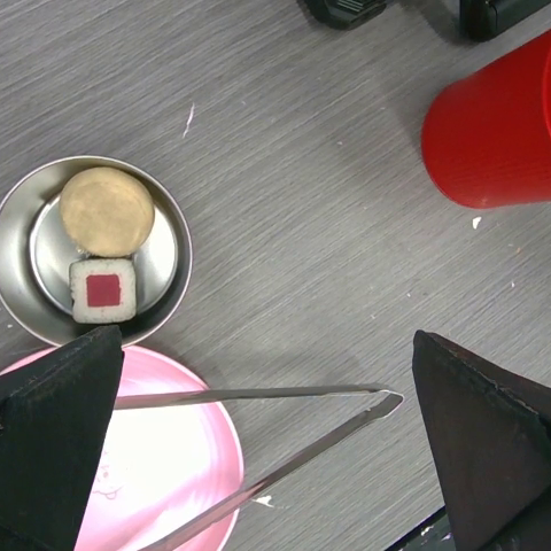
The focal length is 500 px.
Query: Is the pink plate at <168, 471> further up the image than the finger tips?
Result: No
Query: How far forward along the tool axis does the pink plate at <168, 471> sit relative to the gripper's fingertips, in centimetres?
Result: 4.3 cm
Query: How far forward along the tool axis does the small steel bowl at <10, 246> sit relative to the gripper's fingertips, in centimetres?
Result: 13.1 cm
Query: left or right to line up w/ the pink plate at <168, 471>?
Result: Left
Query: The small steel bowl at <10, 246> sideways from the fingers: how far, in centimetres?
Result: Left by 16.1 cm
